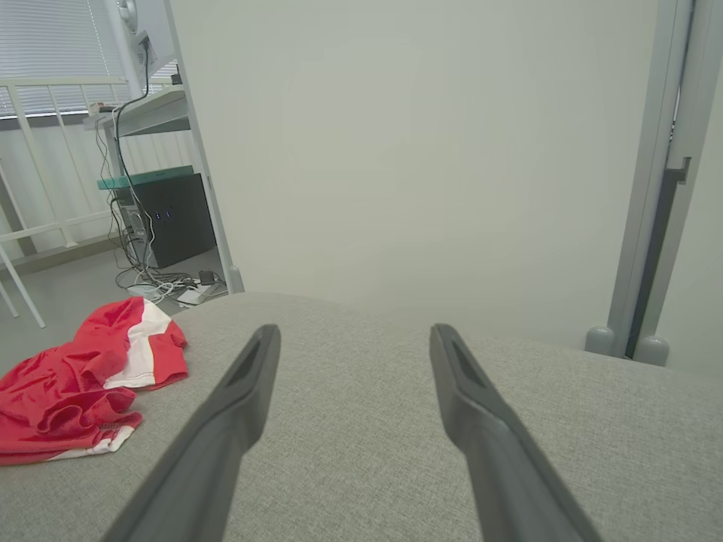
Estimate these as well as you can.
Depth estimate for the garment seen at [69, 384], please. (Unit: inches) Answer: 12.0 inches.
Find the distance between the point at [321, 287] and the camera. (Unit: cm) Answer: 97.7 centimeters.
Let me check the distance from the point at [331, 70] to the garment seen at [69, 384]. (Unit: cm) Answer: 68.5 centimeters.
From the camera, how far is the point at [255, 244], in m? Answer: 1.071 meters.
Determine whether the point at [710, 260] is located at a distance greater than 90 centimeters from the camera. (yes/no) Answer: No.
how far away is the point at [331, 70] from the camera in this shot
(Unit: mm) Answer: 748 millimeters.
